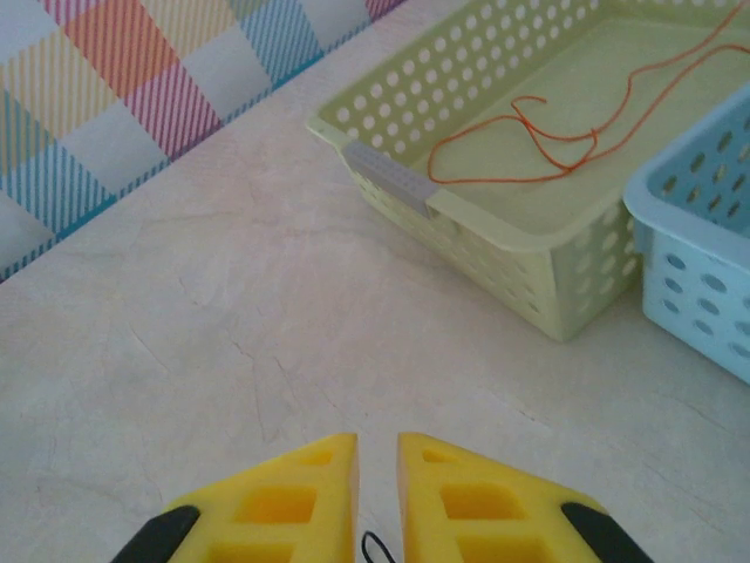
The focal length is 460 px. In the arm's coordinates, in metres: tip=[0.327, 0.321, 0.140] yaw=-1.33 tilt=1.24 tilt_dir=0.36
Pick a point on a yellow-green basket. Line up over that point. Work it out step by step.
Yellow-green basket: at (387, 176)
Spot straight below the gripper: below the picture
Error right in the picture ≈ -0.007 m
Error up in the picture ≈ 0.156 m
Picture right, in the arm's axes = (cos(yaw), sin(yaw)) = (cos(-1.33), sin(-1.33)) = (0.238, -0.971)
Picture up, in the arm's axes = (-sin(yaw), cos(yaw)) = (0.971, 0.238)
Move = error right * picture right + error up * picture up = -0.007 * (0.238, -0.971) + 0.156 * (0.971, 0.238) = (0.150, 0.044) m
Target = tip + move = (0.327, 0.321) + (0.150, 0.044) = (0.477, 0.365) m
Length of the move = sqrt(0.150^2 + 0.044^2) = 0.156 m
Lined up already (within 0.02 m)? 0.156 >= 0.02, so no
